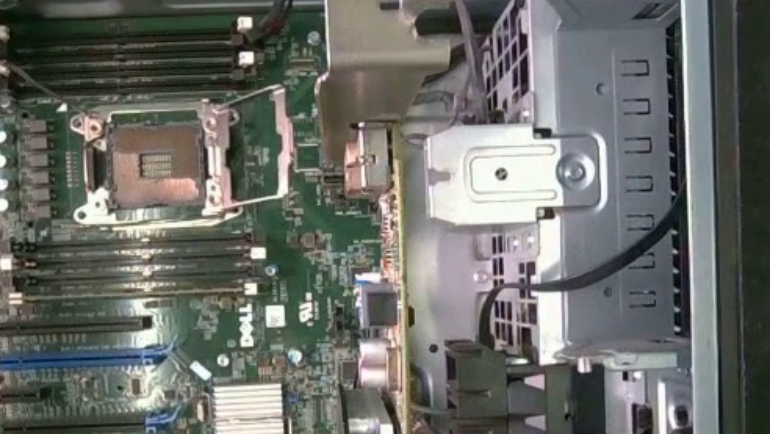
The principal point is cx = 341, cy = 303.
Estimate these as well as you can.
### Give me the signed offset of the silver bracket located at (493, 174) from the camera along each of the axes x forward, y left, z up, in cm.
30.1, -7.5, 6.3

